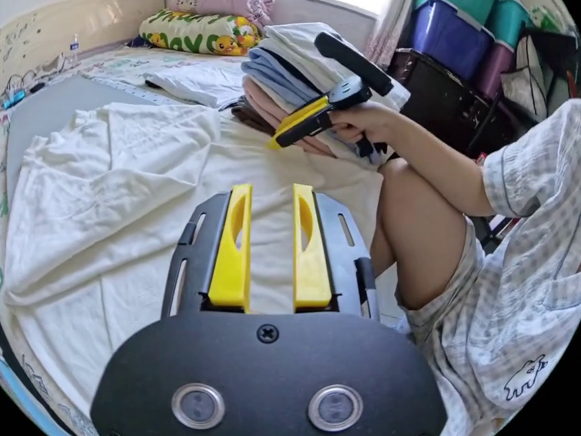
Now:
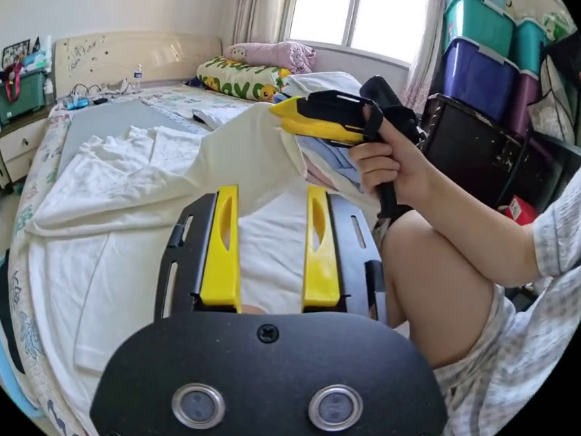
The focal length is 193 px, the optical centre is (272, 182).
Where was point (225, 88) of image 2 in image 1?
[174, 43]
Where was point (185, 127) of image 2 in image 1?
[140, 97]
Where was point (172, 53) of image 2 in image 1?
[109, 14]
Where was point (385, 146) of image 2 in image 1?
moved
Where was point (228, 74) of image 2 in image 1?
[177, 27]
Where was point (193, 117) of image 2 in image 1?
[146, 83]
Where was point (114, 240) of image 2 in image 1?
[111, 286]
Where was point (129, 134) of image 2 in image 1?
[76, 122]
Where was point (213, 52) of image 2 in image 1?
[155, 6]
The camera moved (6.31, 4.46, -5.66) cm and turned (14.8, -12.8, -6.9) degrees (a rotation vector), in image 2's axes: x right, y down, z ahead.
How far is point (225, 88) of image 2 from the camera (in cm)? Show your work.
In image 1: (174, 43)
Lens distortion: too large to triangulate
Estimated depth ≈ 130.3 cm
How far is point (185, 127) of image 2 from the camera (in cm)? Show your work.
In image 1: (140, 97)
Lens distortion: too large to triangulate
Estimated depth ≈ 59.6 cm
